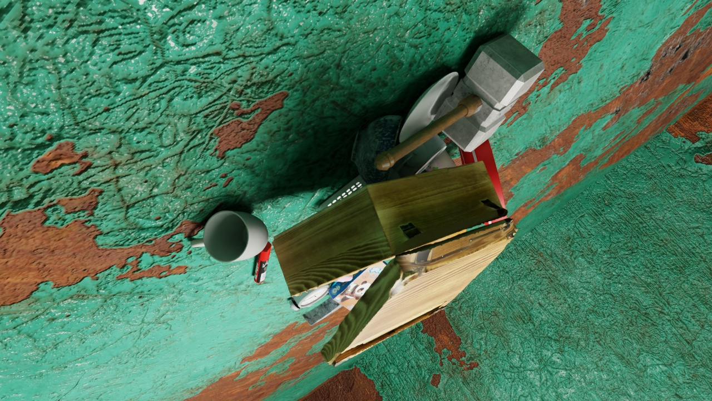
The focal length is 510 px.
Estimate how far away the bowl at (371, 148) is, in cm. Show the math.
Edge pixels: (386, 115), (367, 183)
Real size parallel to the image plane ≈ 10.4 cm
Apparent size = √((386 − 367)² + (183 − 115)²) = 71 px
Distance from the camera = focal length × real size ÷ apparent size = 510 × 10.4 ÷ 71 = 74.7 cm
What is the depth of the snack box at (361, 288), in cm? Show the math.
Edge pixels: (382, 261), (344, 307)
Real size parallel to the image plane ≈ 14.7 cm
Apparent size = √((382 − 344)² + (307 − 261)²) = 60 px
Distance from the camera = focal length × real size ÷ apparent size = 510 × 14.7 ÷ 60 = 125.0 cm
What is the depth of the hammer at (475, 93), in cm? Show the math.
Edge pixels: (509, 34), (382, 170)
Real size parallel to the image plane ≈ 26.2 cm
Apparent size = √((509 − 382)² + (170 − 34)²) = 186 px
Distance from the camera = focal length × real size ÷ apparent size = 510 × 26.2 ÷ 186 = 71.8 cm
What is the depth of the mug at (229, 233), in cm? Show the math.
Edge pixels: (191, 241), (268, 241)
Real size parallel to the image plane ≈ 11.2 cm
Apparent size = 268 − 191 = 77 px
Distance from the camera = focal length × real size ÷ apparent size = 510 × 11.2 ÷ 77 = 74.2 cm
